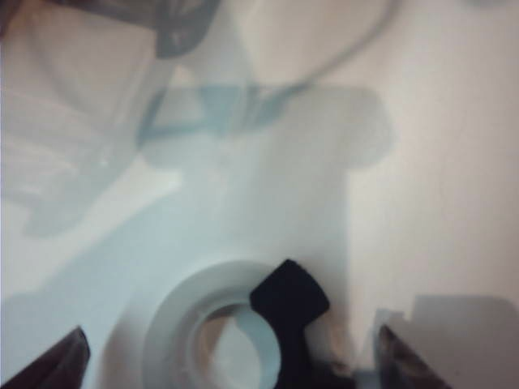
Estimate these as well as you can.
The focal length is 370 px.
How far apart are the fingertips and the tape at x=223, y=332? I need it in mm.
Answer: 15 mm
